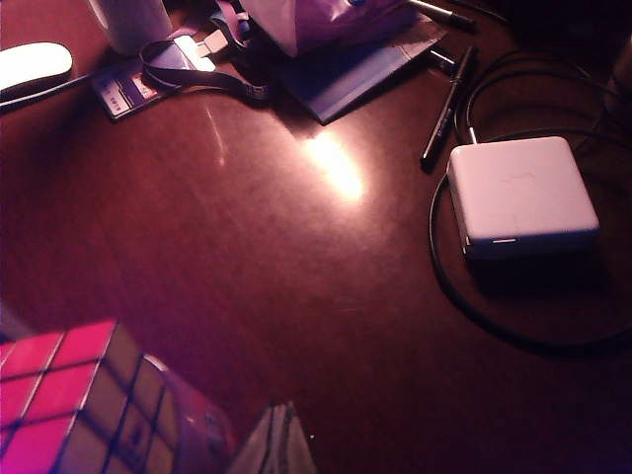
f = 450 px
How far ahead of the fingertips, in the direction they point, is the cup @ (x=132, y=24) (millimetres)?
~396 mm
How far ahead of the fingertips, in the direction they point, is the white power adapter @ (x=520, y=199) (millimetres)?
~198 mm
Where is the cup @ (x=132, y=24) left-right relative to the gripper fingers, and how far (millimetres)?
left by 176 mm
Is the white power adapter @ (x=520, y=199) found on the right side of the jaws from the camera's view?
yes
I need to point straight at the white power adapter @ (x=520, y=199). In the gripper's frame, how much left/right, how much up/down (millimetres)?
right by 132 mm; down by 49 mm
